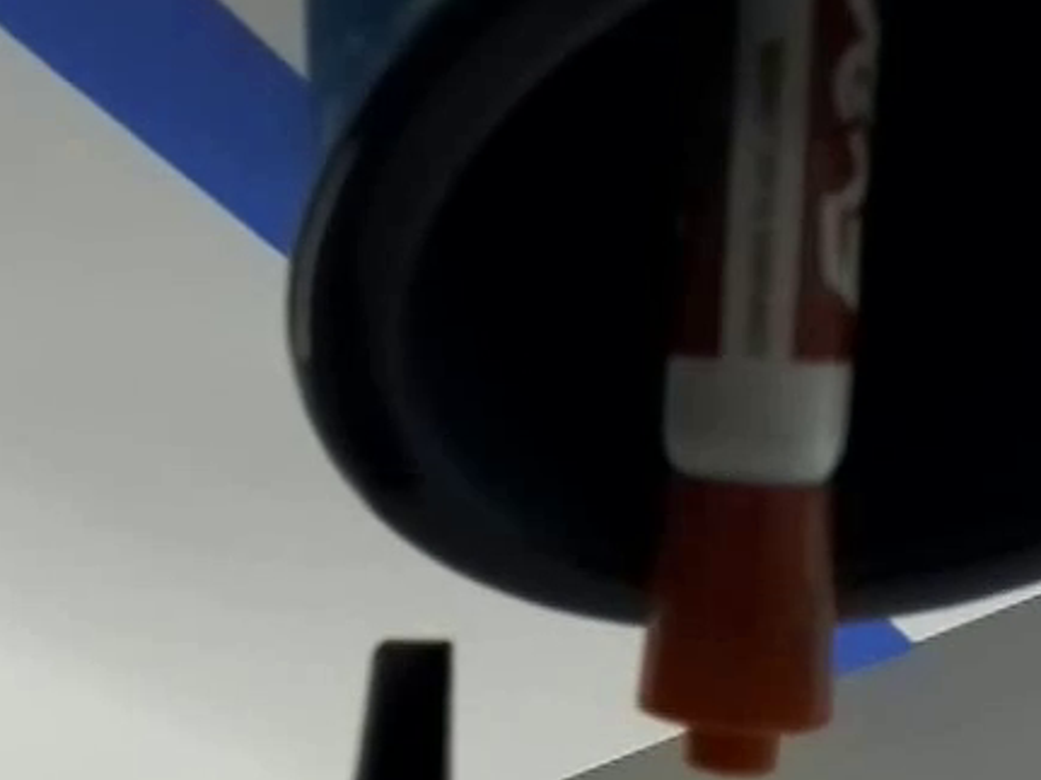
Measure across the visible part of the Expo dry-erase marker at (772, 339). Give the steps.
True size: about 1.6 cm
Endpoints: (675, 333), (853, 345)
Size in the image = sqrt((853 - 675)^2 + (345 - 333)^2) = 178 px
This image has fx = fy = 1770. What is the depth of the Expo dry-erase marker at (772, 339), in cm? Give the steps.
Depth = focal length * true size / size in the image = 1770 * 1.6 / 178 = 15.9 cm
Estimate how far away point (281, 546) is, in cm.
31.8
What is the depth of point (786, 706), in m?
0.157
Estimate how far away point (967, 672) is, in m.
1.118
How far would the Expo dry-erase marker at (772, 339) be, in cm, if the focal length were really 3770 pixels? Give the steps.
Depth = focal length * true size / size in the image = 3770 * 1.6 / 178 = 33.9 cm
